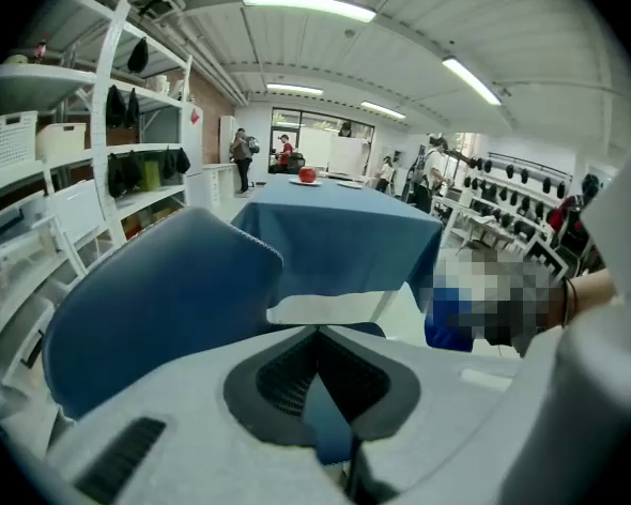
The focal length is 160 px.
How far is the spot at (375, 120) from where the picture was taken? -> 406.3 centimetres.
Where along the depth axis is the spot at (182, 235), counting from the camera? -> 17.1 centimetres.
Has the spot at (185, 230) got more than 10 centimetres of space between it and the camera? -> Yes.
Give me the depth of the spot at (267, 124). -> 368.0 centimetres.
